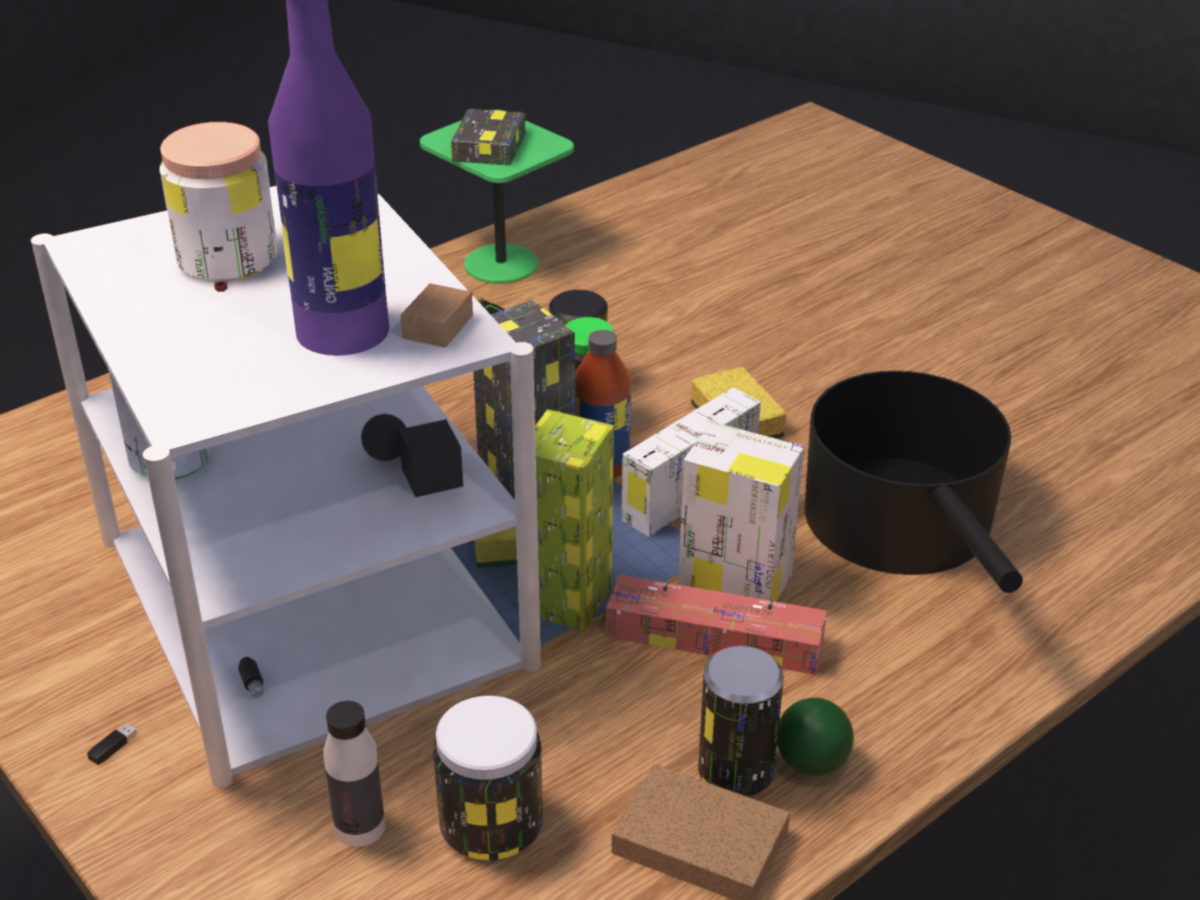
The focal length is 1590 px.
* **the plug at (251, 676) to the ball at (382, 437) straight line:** 0.25 metres.
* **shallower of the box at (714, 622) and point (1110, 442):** The box at (714, 622).
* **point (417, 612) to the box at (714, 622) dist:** 0.29 metres.
